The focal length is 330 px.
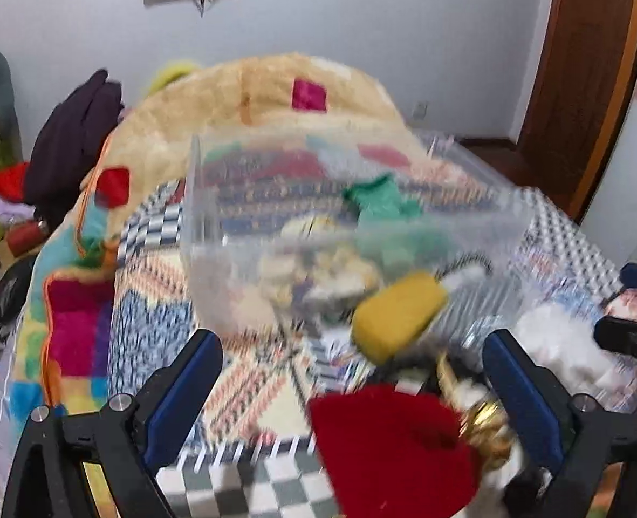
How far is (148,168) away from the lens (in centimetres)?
55.9

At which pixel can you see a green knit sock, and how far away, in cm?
(380, 199), 29.5 cm

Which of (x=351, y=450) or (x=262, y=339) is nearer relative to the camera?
(x=351, y=450)

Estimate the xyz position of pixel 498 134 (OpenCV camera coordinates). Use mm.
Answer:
(1291, -900, 2030)

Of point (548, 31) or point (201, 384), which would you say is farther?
point (548, 31)

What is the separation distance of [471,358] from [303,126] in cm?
57.5

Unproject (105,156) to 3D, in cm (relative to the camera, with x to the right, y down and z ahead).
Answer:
(-45.3, -20.4, 56.8)

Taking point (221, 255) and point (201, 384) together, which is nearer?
point (201, 384)

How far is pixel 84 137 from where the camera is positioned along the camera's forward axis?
585 millimetres

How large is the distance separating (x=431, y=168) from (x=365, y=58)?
1416 mm

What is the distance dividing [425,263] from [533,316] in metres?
0.086

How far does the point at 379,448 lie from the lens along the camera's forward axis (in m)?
0.120

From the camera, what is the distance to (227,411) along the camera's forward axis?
16.8 cm

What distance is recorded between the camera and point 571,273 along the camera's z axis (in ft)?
0.937

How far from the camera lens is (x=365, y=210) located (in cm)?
28.8

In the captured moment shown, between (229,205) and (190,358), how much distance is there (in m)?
0.247

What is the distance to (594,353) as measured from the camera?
147 millimetres

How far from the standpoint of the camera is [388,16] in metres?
1.304
